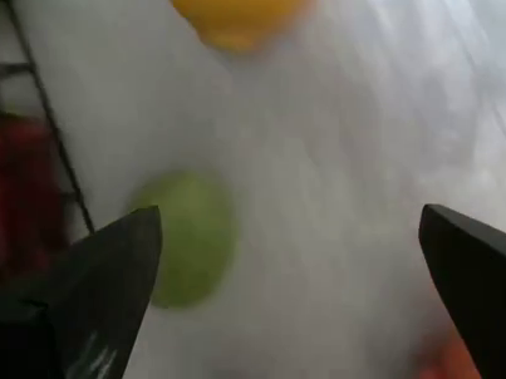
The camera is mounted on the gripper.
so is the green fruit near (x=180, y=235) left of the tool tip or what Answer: yep
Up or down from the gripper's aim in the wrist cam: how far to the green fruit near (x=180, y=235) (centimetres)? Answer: down 3.6 cm
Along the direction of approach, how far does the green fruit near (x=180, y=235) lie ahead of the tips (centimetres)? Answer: approximately 5.4 cm
